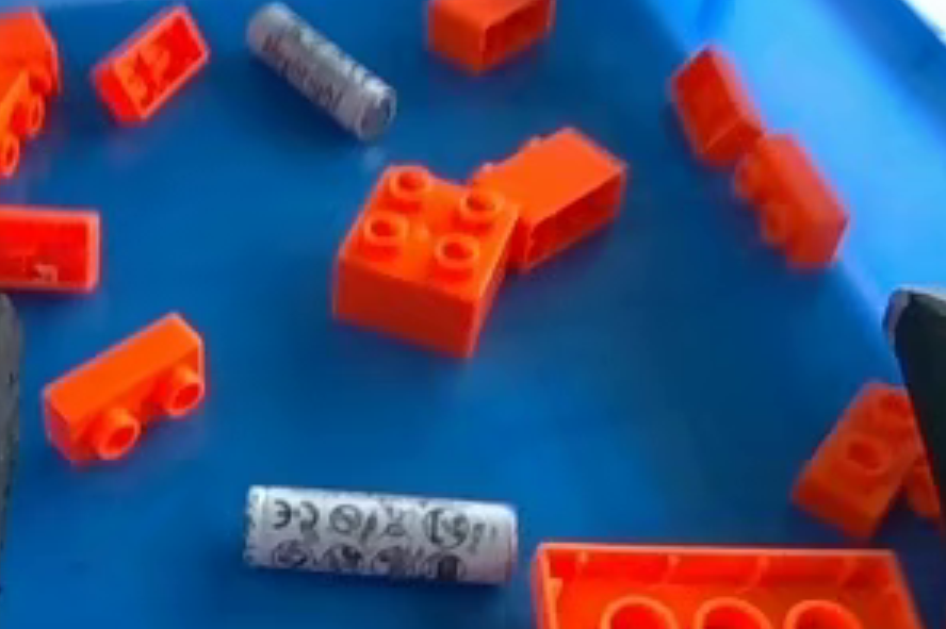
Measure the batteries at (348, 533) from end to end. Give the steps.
Actual size ≈ 4.6 cm
Edges: (248, 526), (515, 547)
Size in the image = √((515 - 248)² + (547 - 526)²) = 268 px
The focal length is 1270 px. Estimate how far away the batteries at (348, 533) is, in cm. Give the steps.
Depth = focal length · actual size / size in the image = 1270 · 4.6 / 268 = 21.8 cm
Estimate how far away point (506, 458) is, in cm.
24.2
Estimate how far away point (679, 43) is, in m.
0.337
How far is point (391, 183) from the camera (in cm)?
26.5
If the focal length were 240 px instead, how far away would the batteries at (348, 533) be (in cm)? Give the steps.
Depth = focal length · actual size / size in the image = 240 · 4.6 / 268 = 4.1 cm
